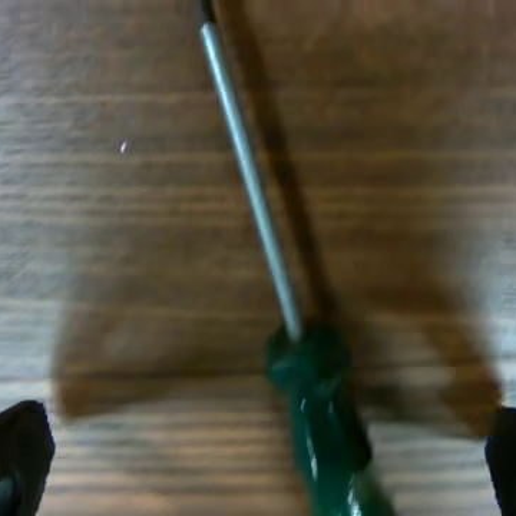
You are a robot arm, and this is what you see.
How far off is the screwdriver at (314, 394) from whoever took this picture in cm?
9
How far do I shift left or right to line up with the screwdriver at (314, 394) in cm? Use signs: + is right.
+1
